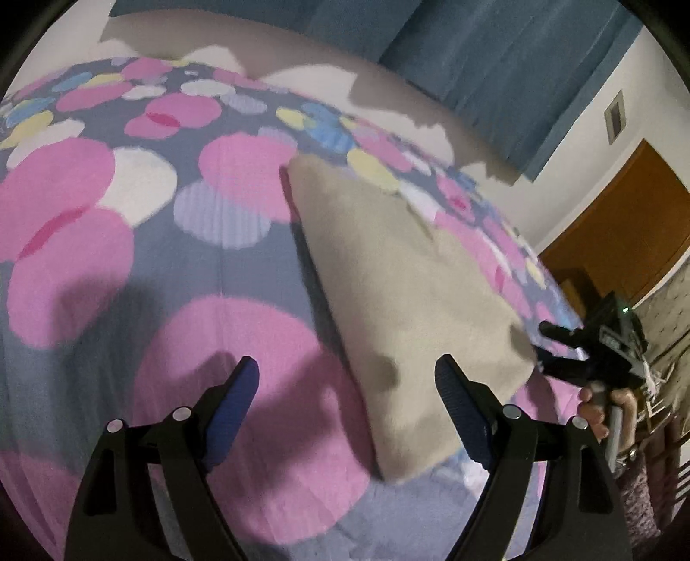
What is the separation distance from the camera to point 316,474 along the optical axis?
105mm

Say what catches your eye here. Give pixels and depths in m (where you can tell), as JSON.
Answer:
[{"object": "beige garment", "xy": [401, 297], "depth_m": 0.165}, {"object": "brown door", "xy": [625, 224]}, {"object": "bed", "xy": [129, 267], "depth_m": 0.119}]

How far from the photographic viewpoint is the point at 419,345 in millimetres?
153

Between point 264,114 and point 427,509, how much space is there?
0.497m

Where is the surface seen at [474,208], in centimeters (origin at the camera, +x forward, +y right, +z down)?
(59.3, 32.5, -20.5)

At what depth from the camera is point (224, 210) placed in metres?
0.186

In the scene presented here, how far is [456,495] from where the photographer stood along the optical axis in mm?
125

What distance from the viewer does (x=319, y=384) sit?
0.141m

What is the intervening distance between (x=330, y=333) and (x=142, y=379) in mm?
116

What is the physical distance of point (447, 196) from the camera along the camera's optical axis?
1.694 feet

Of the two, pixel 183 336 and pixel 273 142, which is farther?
pixel 273 142

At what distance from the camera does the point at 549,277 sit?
0.663m

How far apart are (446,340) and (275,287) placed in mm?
121

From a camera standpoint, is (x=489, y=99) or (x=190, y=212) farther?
(x=489, y=99)

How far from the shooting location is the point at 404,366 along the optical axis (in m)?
0.139

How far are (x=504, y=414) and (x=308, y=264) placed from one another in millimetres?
163

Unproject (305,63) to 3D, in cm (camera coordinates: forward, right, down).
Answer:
(45.8, -9.8, -54.4)

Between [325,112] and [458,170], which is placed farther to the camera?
[458,170]
